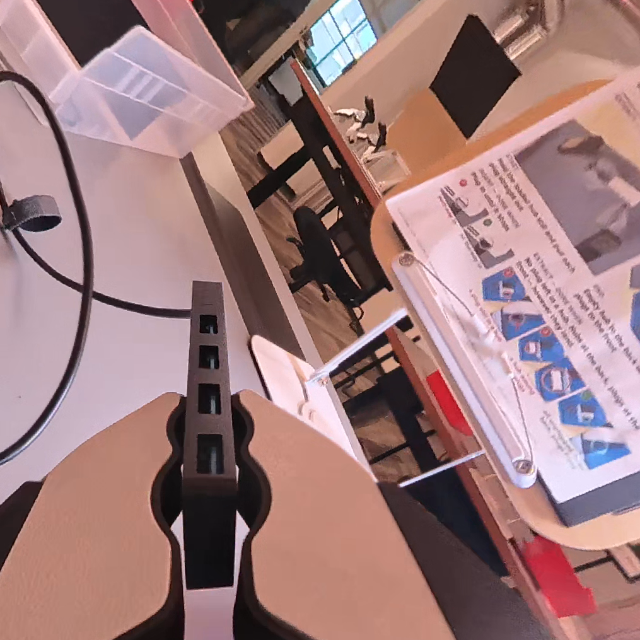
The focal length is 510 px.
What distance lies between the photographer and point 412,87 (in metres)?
5.74

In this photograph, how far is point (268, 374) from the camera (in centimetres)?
49.5

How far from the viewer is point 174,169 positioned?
609 mm

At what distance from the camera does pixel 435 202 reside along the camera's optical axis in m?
0.50

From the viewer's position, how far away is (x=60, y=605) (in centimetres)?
5.9

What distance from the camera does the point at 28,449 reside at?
7.87 inches

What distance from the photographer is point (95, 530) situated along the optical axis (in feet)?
0.24

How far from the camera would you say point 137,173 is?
504 mm

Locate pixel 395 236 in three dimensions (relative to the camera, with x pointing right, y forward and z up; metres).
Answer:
(0.056, 0.499, 0.066)

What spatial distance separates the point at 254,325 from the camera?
55.2 cm
